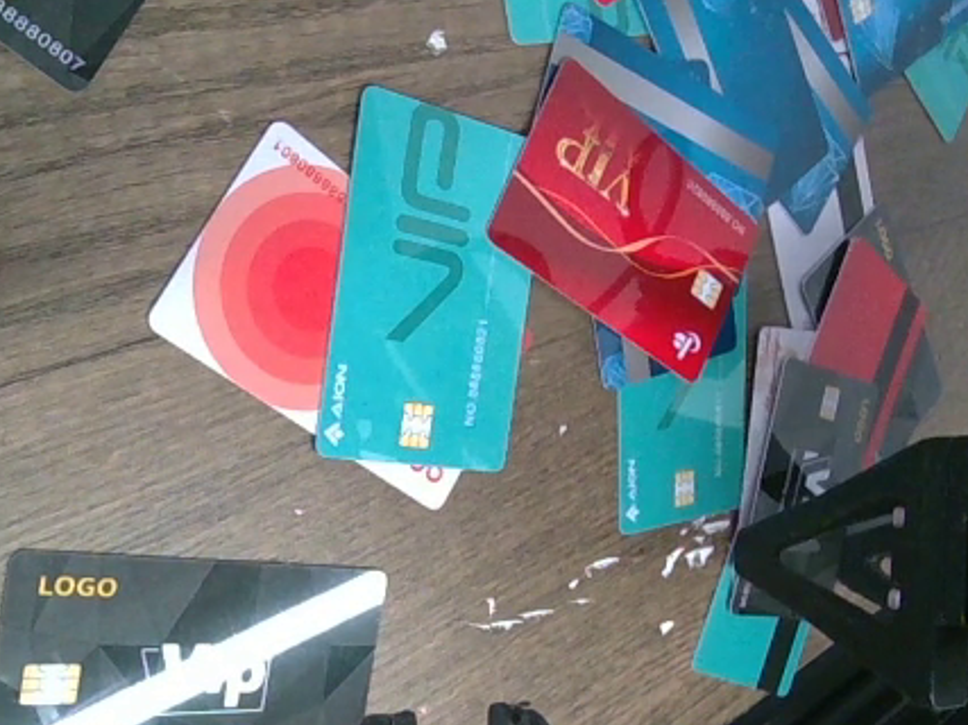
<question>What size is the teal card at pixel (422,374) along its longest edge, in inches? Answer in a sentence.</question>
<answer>The true length of the teal card at pixel (422,374), not its pixel size, is 3.4 in.</answer>
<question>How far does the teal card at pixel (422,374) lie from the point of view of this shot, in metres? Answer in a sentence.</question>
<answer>The teal card at pixel (422,374) sits 0.218 m from the camera.</answer>
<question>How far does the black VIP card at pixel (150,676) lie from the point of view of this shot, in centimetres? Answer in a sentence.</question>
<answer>In this image, the depth of the black VIP card at pixel (150,676) is roughly 19.1 cm.</answer>
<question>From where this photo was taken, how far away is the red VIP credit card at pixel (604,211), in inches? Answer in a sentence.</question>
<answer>The camera is separated from the red VIP credit card at pixel (604,211) by 9.5 in.</answer>
